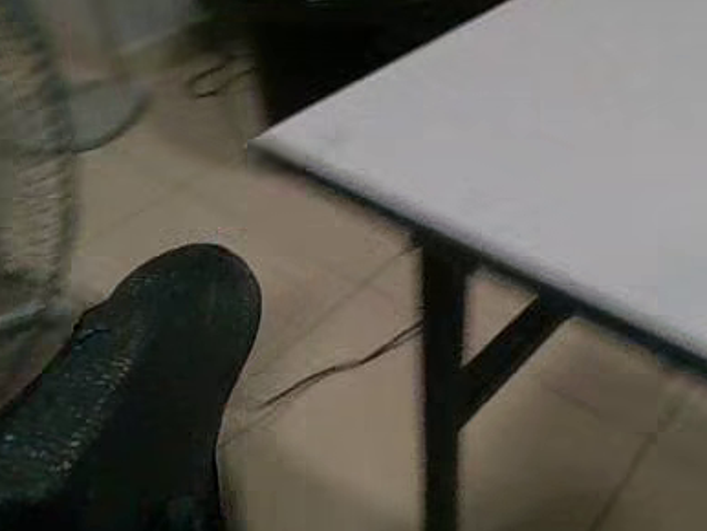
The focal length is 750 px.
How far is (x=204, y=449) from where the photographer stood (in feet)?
0.29

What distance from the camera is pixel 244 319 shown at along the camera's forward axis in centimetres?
10.2

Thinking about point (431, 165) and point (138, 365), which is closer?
point (138, 365)

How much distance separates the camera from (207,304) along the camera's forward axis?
0.288ft

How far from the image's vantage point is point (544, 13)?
0.48 m

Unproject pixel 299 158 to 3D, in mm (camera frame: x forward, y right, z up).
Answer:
(380, -27, 54)

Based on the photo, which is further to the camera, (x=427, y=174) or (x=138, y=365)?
(x=427, y=174)

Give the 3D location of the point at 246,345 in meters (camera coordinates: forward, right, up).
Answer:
(0.104, -0.014, -0.011)

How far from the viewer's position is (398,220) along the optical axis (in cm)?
34.7

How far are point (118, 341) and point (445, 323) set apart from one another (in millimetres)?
369

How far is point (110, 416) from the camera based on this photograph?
0.07m

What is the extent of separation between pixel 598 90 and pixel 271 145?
0.18m

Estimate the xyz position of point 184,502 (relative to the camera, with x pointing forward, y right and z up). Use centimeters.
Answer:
(8.1, -1.7, -2.5)

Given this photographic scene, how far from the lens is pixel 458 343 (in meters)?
0.45

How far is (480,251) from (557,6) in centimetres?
25.5

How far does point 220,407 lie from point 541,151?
11.93 inches

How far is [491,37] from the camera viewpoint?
1.517 feet

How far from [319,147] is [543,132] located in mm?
116

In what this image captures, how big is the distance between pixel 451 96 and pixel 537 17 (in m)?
0.12

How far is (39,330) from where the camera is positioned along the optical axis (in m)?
0.66
